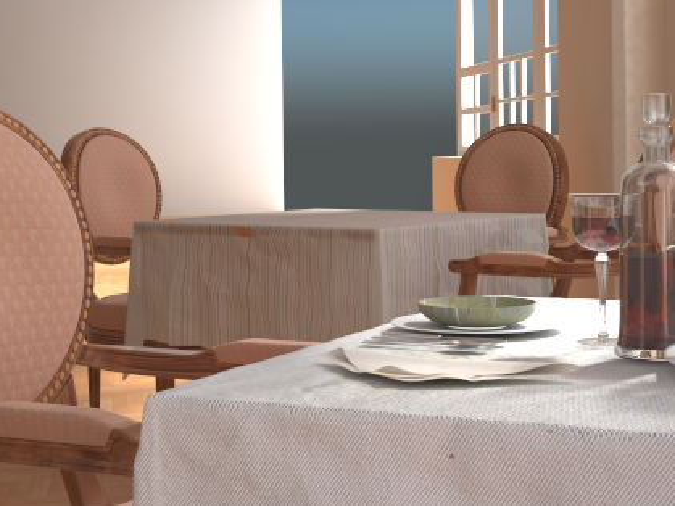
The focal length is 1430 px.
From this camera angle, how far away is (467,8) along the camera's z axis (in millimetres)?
8113

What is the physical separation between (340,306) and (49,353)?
1.61 m

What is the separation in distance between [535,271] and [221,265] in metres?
0.80

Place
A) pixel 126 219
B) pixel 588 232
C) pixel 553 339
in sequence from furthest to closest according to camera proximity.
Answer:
pixel 126 219 > pixel 553 339 > pixel 588 232

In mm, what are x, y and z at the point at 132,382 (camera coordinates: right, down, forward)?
(-759, 478, 5316)

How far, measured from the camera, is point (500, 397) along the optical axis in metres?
1.06

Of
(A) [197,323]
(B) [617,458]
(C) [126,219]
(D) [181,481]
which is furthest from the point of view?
(C) [126,219]

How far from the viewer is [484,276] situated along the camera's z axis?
3.59 m

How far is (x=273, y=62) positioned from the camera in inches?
727

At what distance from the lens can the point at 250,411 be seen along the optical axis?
104 cm

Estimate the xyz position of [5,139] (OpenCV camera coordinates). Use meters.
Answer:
(-0.40, -0.14, 1.70)

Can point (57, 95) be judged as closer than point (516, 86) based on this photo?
No

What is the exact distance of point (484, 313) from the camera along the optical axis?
1377 mm

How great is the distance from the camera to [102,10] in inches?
712

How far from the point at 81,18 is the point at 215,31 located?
5.64 ft

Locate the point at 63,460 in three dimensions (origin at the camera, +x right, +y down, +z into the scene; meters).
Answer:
(-0.25, 0.19, 1.31)

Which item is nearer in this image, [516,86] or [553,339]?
[553,339]

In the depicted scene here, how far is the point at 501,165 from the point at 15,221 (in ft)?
9.66

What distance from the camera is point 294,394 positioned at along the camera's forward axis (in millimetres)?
1078

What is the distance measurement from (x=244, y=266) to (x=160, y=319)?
0.32 meters

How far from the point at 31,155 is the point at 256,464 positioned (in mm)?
802

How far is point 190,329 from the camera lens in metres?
3.57

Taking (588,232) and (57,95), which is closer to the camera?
(588,232)
